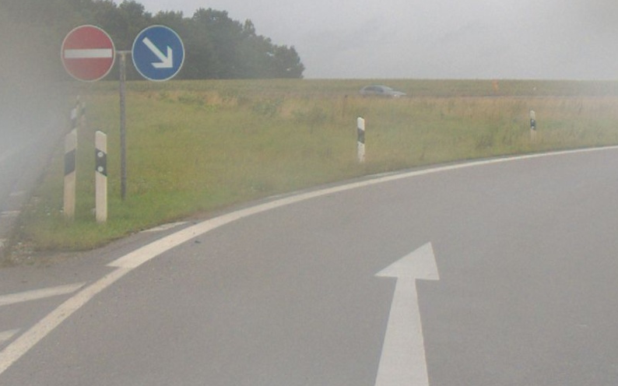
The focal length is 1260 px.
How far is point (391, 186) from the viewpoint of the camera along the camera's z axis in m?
21.0

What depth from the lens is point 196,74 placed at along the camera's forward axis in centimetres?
1747

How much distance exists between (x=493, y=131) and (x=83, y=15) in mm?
22228

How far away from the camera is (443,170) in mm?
24625

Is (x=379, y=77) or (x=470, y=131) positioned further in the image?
(x=470, y=131)

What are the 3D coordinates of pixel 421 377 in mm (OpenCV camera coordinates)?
(632, 983, 7165)

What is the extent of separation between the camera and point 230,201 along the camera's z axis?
56.9 feet

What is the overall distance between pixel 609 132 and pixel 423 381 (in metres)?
34.5

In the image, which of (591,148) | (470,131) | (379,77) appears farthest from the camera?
(470,131)

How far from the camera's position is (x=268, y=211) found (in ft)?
54.2

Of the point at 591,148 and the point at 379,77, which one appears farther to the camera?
the point at 591,148

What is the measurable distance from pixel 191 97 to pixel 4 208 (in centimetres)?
295

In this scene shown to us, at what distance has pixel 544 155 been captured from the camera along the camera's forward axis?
29.8m

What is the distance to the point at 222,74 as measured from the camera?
17503 millimetres

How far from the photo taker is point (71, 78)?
56.8ft

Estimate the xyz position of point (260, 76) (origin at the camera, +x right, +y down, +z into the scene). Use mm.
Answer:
(-683, -1551, 17463)

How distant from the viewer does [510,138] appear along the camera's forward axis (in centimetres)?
3437

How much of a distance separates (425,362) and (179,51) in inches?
419

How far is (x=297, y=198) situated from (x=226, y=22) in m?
2.67

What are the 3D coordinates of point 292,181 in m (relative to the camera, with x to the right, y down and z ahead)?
(-0.28, -0.18, 20.96)

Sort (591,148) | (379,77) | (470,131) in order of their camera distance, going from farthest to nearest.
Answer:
(470,131) > (591,148) > (379,77)

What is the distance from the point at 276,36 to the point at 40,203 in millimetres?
3910
